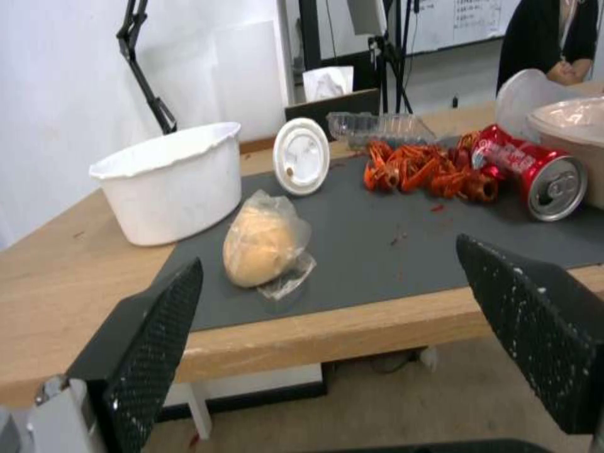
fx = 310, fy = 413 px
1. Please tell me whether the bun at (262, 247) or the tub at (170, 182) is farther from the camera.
tub
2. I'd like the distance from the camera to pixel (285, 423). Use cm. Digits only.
121.4
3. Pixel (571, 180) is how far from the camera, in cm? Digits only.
30.4
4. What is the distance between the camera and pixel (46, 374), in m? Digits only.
0.267
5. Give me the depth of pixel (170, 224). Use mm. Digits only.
422
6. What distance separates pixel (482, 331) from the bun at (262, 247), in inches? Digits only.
7.8
